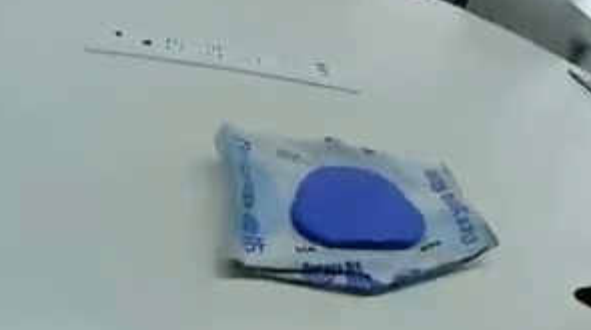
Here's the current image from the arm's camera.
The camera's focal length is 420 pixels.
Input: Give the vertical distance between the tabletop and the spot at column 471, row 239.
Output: Its height is 1.7 cm.
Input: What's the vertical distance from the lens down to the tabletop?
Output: It's 21.1 cm up.
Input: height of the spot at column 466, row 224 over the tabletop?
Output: It's 1.8 cm up.
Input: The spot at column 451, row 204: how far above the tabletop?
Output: Its height is 1.6 cm.
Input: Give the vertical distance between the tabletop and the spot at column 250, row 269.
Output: Its height is 0.0 cm.
